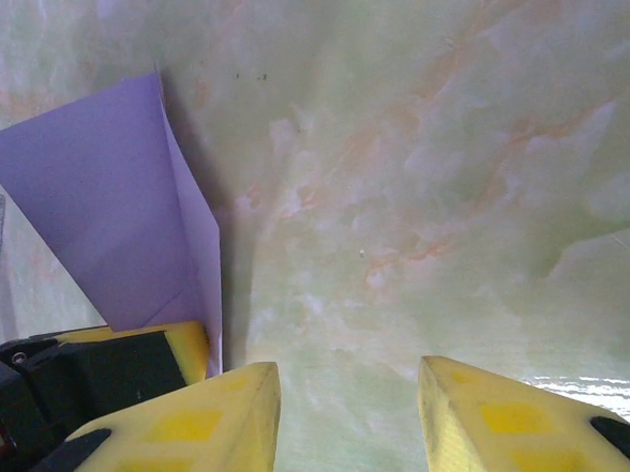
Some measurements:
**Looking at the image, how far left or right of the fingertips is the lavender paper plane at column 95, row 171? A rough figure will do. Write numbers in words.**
left: twelve centimetres

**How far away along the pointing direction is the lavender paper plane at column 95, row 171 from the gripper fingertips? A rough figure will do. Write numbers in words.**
eleven centimetres

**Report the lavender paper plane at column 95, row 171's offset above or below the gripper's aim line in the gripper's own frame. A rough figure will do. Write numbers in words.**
up: one centimetre

